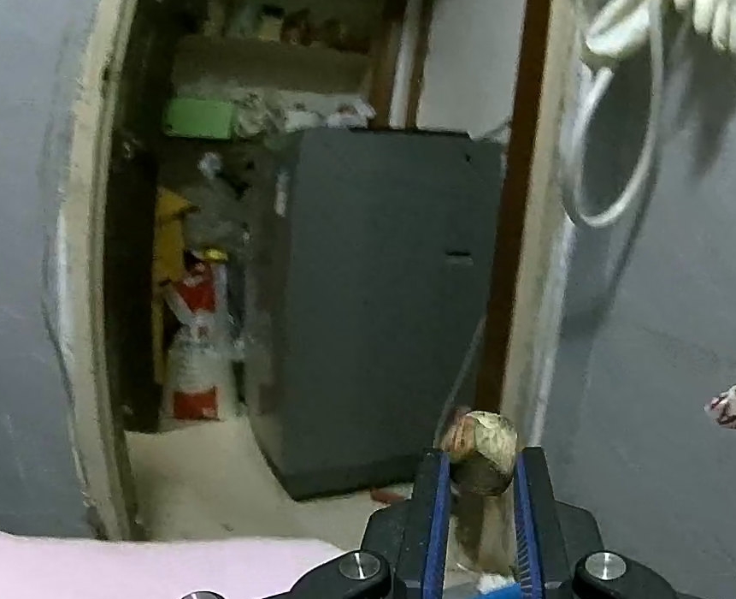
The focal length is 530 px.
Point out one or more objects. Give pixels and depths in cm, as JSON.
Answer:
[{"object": "crumpled brownish wad", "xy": [481, 451], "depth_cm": 11.4}]

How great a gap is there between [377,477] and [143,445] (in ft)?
2.30

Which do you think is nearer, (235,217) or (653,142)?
(653,142)

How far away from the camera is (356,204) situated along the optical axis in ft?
3.56

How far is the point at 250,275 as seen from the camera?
147.4 cm

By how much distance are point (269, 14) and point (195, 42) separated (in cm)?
30.0

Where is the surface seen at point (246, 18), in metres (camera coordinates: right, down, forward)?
(-0.499, -1.039, 1.735)

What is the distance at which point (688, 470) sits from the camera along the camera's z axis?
650mm

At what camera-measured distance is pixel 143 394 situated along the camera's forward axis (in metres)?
1.47

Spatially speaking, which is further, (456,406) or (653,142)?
(456,406)

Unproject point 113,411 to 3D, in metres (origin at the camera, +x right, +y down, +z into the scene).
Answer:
(-0.398, 0.160, 0.726)

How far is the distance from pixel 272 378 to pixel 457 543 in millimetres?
568

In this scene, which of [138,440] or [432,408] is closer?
[432,408]

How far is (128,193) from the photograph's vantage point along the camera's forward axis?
1.34m

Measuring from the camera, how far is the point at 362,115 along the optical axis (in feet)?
6.20

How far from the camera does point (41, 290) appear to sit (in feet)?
1.96

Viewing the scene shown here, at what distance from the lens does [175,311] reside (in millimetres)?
1537

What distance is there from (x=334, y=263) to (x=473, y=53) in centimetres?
80.9
